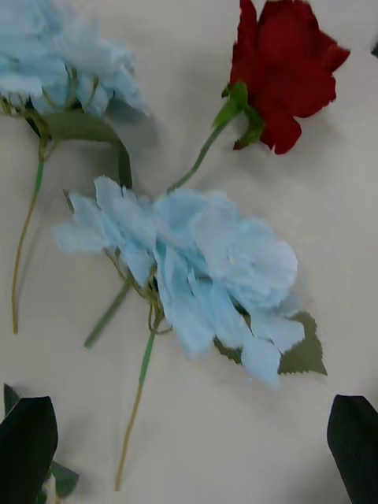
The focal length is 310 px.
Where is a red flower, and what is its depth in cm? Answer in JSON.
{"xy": [287, 72], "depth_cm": 18.9}
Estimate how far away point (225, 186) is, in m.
0.263
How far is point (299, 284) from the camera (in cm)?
24.9
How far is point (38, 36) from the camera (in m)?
0.198
